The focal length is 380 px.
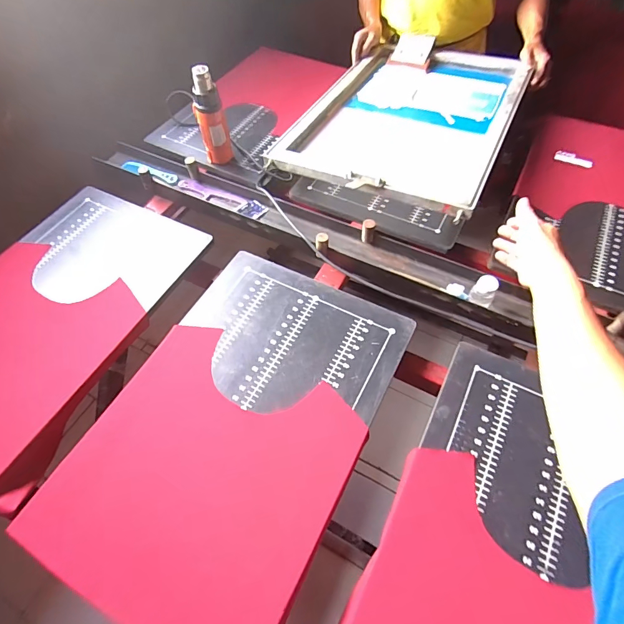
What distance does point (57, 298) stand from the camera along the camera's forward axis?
79.7 cm

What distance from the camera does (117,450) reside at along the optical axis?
0.605 meters

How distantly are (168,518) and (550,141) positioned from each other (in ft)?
4.054

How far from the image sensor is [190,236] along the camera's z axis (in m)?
0.851

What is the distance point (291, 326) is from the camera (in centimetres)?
71.4

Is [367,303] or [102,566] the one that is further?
[367,303]

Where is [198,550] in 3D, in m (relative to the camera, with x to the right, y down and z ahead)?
(-0.166, 0.348, 0.550)

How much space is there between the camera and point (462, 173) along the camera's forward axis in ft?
2.614

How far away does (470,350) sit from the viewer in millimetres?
662

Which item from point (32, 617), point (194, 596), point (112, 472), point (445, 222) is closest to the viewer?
point (194, 596)

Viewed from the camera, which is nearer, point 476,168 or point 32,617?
point 476,168

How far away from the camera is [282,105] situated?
1.184 m

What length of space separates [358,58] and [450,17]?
0.296m

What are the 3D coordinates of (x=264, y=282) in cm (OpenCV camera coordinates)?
(-9.6, -6.1, 77.0)

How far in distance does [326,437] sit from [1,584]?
1.590 meters

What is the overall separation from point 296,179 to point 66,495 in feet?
2.666

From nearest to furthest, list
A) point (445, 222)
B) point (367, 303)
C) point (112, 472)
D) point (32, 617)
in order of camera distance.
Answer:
point (112, 472) < point (367, 303) < point (445, 222) < point (32, 617)

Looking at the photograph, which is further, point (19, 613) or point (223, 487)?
point (19, 613)

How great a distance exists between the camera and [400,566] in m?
0.511

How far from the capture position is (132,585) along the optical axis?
520 mm

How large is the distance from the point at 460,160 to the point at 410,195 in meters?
0.187

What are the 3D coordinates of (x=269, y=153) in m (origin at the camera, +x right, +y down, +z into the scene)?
(-0.100, -0.371, 0.883)

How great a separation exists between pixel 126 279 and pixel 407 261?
23.60 inches
